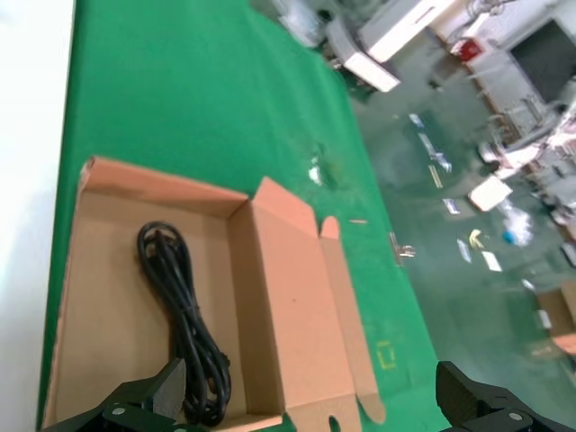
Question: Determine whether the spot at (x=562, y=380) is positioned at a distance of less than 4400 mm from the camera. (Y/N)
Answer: Y

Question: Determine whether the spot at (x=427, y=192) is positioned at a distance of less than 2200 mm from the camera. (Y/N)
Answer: N

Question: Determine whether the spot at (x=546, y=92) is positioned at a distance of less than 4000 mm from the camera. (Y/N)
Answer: N

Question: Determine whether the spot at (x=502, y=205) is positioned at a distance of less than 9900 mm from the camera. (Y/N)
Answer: Y

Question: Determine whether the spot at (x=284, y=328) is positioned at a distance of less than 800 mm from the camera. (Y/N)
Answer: Y

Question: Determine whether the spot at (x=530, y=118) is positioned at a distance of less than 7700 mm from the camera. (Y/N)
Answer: Y

